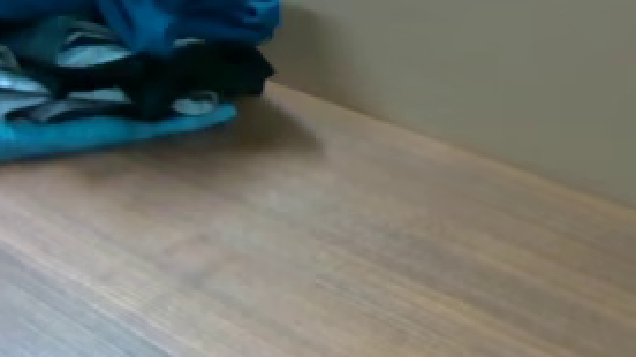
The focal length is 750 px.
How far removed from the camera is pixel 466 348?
423 mm

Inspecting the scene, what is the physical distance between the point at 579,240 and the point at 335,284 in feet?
0.661

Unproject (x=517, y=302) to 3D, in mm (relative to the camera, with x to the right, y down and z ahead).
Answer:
(128, 80, 467)

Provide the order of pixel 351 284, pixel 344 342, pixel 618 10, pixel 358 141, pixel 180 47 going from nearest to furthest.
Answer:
pixel 344 342
pixel 351 284
pixel 618 10
pixel 180 47
pixel 358 141

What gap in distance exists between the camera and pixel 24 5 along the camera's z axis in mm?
592

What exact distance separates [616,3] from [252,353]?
38.6cm

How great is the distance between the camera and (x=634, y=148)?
0.588 m

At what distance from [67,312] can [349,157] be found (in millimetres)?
292

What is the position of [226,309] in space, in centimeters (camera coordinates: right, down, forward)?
(-5.0, 7.7, 45.2)

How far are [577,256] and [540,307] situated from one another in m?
0.082

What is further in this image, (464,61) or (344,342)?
(464,61)

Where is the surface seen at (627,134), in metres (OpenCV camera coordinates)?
(0.257, -0.037, 0.588)

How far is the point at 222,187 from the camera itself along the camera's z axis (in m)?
0.594

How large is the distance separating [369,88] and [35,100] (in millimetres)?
304

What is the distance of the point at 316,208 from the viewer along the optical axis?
1.885 feet

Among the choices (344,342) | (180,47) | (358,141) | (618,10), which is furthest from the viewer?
(358,141)

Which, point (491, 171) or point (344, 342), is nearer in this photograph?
point (344, 342)

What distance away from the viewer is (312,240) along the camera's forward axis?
1.741 ft

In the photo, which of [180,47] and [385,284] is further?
[180,47]

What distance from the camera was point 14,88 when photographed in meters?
0.597

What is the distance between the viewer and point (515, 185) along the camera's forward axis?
0.631m

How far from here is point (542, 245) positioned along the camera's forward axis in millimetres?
540

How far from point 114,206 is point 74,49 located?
128 mm
